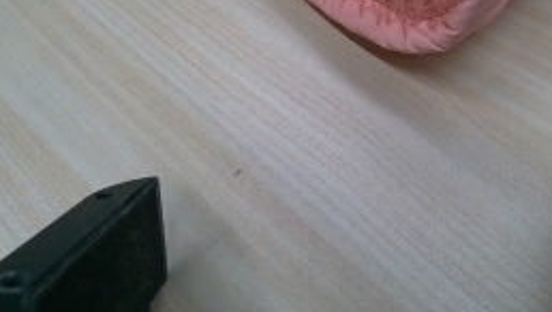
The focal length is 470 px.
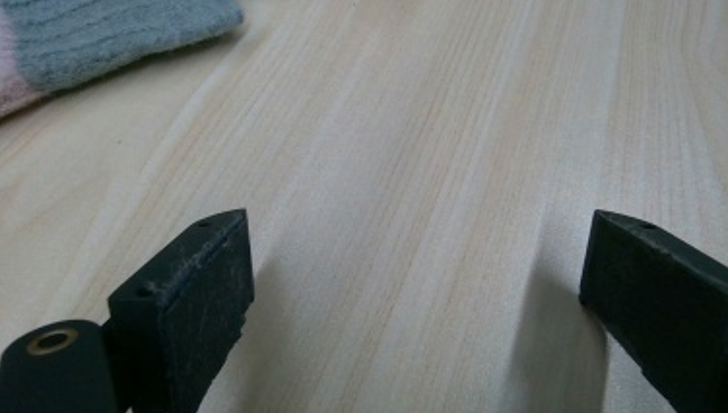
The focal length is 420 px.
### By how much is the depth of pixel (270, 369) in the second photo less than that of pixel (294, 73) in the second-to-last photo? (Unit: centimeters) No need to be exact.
3

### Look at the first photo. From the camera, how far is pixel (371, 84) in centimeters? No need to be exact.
12

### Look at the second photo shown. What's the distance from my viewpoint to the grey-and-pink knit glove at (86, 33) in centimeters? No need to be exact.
14

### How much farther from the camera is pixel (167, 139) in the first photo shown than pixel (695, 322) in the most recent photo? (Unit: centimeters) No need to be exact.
6

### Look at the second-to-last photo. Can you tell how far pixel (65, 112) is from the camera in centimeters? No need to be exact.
13

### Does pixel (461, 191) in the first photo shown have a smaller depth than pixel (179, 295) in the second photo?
No.

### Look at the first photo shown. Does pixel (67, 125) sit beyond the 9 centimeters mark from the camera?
Yes.

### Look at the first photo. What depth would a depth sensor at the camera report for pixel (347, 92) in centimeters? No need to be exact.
12

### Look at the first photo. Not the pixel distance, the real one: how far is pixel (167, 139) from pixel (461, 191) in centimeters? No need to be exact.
7

